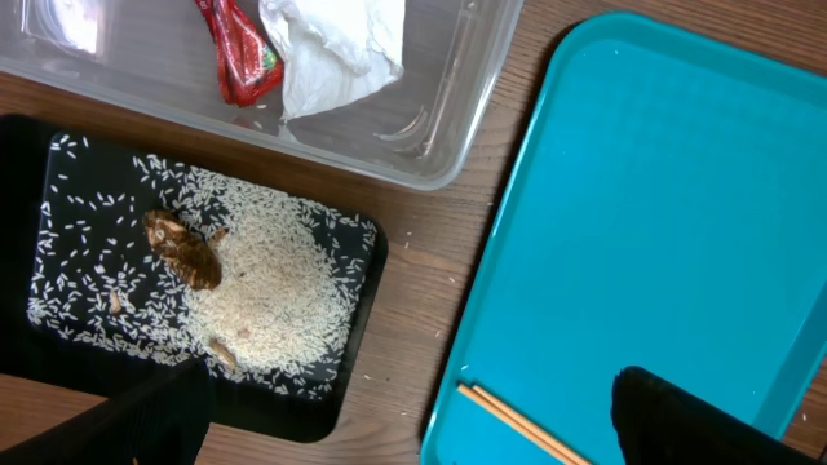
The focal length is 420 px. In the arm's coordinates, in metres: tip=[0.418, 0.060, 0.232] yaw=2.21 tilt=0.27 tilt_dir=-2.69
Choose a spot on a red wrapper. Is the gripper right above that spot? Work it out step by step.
Red wrapper: at (239, 58)
Spot straight below the gripper: (398, 219)
Offset right in the image: about -0.104 m
Offset up in the image: about 0.111 m
Image right, in the arm's axes = (cos(yaw), sin(yaw)) = (cos(2.21), sin(2.21)) = (-0.597, 0.803)
Image up, in the arm's axes = (-sin(yaw), cos(yaw)) = (-0.803, -0.597)
Move = offset right * image right + offset up * image up = -0.104 * (-0.597, 0.803) + 0.111 * (-0.803, -0.597) = (-0.027, -0.150) m
Goal = tip + move = (0.418, 0.060) + (-0.027, -0.150) = (0.391, -0.090) m
Distance to move = sqrt((-0.027)^2 + (-0.150)^2) = 0.152 m
Lined up (within 0.02 m)? 0.152 >= 0.02, so no
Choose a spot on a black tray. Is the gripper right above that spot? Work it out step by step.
Black tray: at (314, 411)
Spot straight below the gripper: (398, 219)
Offset right in the image: about -0.072 m
Offset up in the image: about -0.164 m
Image right, in the arm's axes = (cos(yaw), sin(yaw)) = (cos(2.21), sin(2.21)) = (-0.597, 0.803)
Image up, in the arm's axes = (-sin(yaw), cos(yaw)) = (-0.803, -0.597)
Move = offset right * image right + offset up * image up = -0.072 * (-0.597, 0.803) + (-0.164) * (-0.803, -0.597) = (0.175, 0.040) m
Goal = tip + move = (0.418, 0.060) + (0.175, 0.040) = (0.593, 0.100) m
Distance to move = sqrt(0.175^2 + 0.040^2) = 0.180 m
Lined up (within 0.02 m)? 0.180 >= 0.02, so no
